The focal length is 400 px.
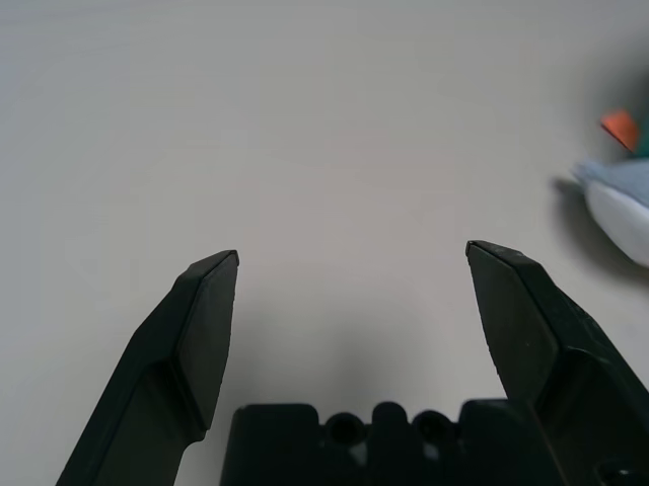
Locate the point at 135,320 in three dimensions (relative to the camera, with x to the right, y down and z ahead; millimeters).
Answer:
(-93, 37, 197)

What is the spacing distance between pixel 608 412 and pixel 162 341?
82 millimetres

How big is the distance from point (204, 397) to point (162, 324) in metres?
0.019

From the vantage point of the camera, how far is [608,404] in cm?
6.8

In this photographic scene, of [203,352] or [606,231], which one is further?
[606,231]

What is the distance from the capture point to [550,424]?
0.081m

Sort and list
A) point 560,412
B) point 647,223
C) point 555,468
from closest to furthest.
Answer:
point 555,468 < point 560,412 < point 647,223

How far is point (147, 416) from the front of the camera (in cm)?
7.4

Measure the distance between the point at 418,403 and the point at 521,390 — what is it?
11.2cm

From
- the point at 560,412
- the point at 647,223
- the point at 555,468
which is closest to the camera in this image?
the point at 555,468

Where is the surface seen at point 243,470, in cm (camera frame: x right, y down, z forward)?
(-1.1, 3.2, 5.7)

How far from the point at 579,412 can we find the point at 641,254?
21.6cm

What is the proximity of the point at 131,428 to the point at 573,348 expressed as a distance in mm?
80

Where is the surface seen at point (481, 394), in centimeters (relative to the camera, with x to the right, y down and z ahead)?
(7.7, 7.3, 19.5)

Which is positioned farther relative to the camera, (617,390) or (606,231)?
(606,231)

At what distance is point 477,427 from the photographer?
0.200 feet

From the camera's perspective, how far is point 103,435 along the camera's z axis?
0.210 feet

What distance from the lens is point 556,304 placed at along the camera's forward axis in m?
0.084

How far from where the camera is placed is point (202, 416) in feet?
0.285

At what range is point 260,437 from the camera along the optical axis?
61 mm

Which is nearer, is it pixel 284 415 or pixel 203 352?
pixel 284 415

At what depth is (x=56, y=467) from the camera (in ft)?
0.522
